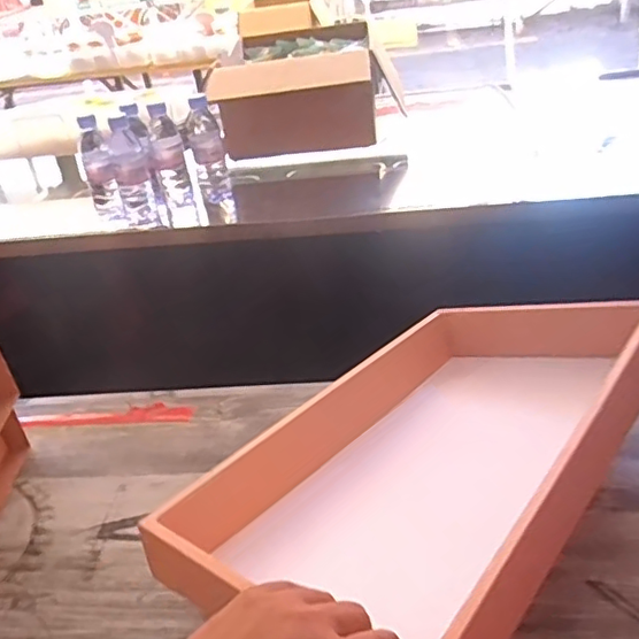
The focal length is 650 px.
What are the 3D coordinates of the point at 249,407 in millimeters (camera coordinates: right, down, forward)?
(-87, 110, 813)

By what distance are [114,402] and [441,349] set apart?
1.427 feet

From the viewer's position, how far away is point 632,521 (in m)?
0.606

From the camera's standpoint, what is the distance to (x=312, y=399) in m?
0.822

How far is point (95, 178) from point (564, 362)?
820 mm

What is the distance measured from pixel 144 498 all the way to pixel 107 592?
0.118 m

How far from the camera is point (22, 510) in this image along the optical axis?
2.347 ft

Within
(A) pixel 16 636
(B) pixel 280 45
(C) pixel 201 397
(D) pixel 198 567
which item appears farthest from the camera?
(B) pixel 280 45

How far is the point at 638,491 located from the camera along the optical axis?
2.076ft

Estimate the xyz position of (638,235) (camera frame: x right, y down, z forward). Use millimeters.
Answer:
(527, -140, 1087)

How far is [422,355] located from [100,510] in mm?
428

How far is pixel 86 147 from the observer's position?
3.650 ft

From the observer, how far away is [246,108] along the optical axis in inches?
51.65

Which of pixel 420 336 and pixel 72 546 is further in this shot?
pixel 420 336

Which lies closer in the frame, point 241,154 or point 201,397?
point 201,397

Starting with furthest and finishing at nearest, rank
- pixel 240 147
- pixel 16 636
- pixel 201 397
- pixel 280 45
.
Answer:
pixel 280 45 → pixel 240 147 → pixel 201 397 → pixel 16 636

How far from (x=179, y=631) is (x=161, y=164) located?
2.665 feet

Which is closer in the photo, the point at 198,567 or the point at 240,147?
the point at 198,567

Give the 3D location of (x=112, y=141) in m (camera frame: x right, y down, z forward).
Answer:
(-0.351, -0.300, 1.096)

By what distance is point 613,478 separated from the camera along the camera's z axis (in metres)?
0.642

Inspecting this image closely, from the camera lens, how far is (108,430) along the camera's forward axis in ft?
2.663

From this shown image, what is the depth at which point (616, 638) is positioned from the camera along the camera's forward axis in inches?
20.27

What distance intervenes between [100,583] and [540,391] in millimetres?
536
